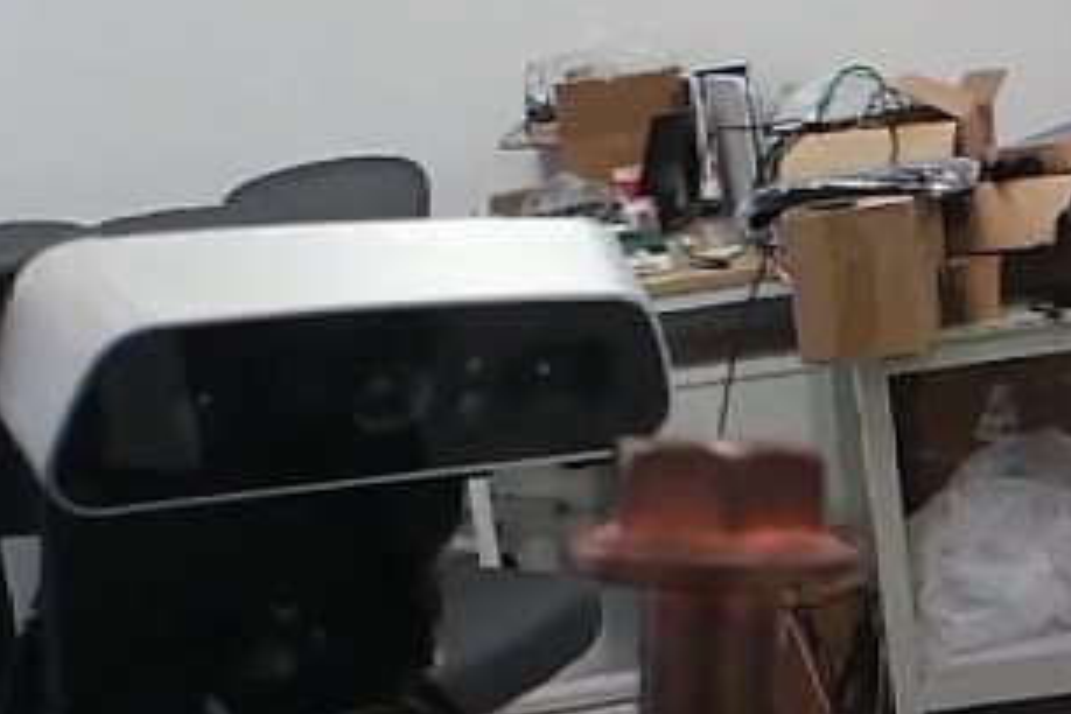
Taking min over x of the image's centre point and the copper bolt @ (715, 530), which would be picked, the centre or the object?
the centre
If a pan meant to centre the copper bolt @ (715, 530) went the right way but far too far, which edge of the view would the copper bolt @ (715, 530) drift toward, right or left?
left
